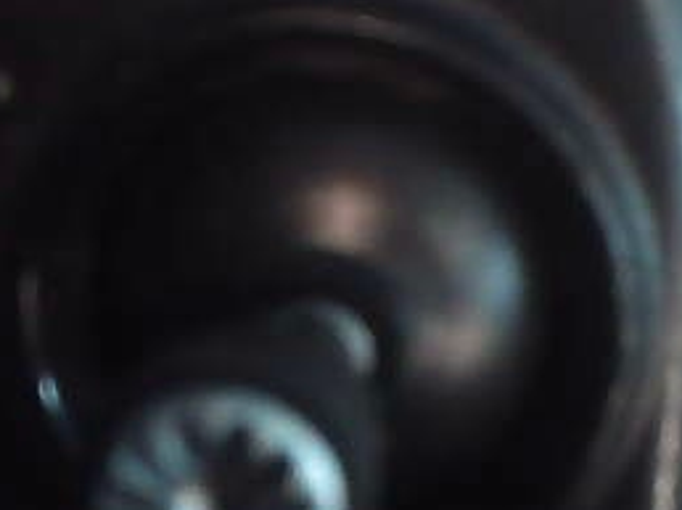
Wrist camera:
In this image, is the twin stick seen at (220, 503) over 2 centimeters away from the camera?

yes

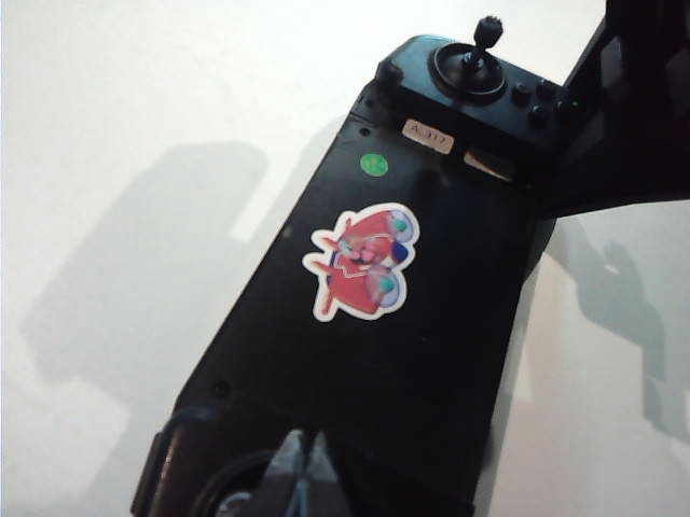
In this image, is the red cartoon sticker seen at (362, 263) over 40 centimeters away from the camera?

no

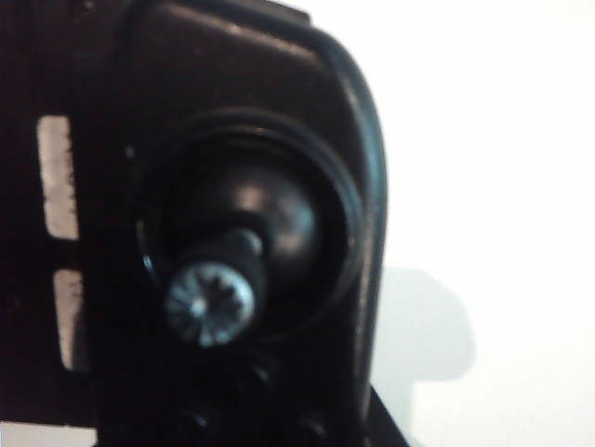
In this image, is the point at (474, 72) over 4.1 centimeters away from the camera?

yes

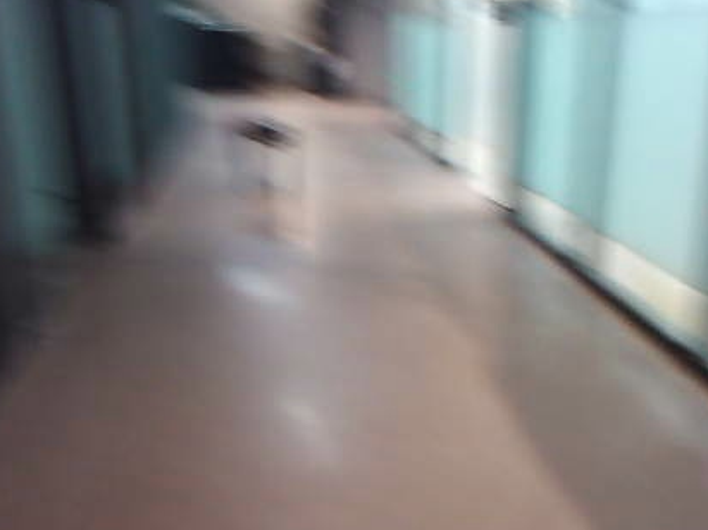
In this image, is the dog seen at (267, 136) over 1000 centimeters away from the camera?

no

